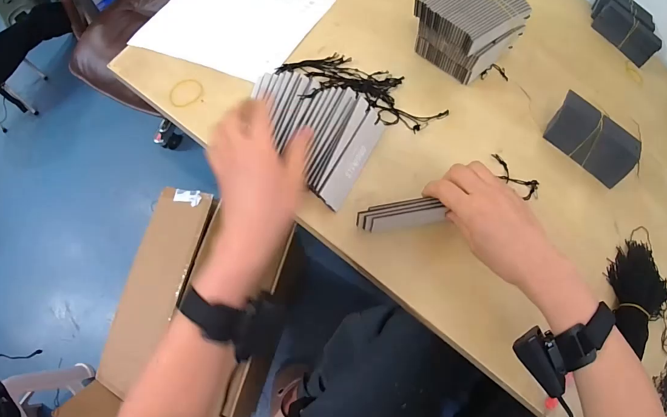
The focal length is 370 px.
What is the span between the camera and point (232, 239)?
0.302m

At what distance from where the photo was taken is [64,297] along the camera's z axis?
1103 mm

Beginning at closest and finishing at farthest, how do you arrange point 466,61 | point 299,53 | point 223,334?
point 223,334 < point 466,61 < point 299,53

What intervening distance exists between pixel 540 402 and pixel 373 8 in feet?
1.978

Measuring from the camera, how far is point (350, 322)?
2.173 ft

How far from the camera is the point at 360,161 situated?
0.421m

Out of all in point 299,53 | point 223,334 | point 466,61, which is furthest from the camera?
point 299,53

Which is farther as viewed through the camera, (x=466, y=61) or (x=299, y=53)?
(x=299, y=53)

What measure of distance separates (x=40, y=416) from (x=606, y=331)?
161.3 centimetres

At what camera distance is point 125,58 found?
512 millimetres

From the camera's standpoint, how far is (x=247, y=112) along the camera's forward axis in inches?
13.38

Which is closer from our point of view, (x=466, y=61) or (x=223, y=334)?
(x=223, y=334)

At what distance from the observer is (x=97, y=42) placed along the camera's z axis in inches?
36.22

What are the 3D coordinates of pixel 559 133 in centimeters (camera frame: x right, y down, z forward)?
(31.2, -10.5, 43.8)

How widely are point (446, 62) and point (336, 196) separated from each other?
0.248m

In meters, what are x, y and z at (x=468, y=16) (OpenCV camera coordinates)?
(0.167, -0.232, 0.388)

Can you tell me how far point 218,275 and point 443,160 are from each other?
0.289 m

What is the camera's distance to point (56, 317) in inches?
41.52

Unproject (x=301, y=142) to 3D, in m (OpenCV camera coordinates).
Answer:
(-0.029, -0.060, 0.338)

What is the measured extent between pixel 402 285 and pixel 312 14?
42.0cm

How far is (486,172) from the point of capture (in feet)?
1.147

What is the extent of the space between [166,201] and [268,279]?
0.334m
